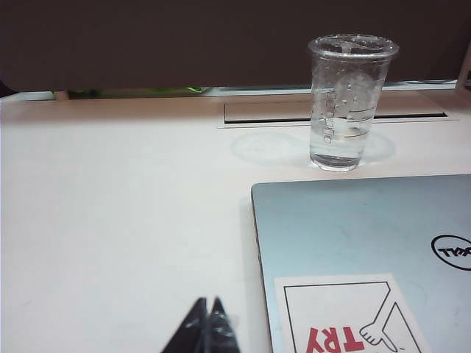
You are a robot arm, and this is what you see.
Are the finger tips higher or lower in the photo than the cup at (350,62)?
The finger tips are lower in the photo.

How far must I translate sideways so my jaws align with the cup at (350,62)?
From here, 118 millimetres right.

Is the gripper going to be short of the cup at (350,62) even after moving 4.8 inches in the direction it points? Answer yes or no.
yes

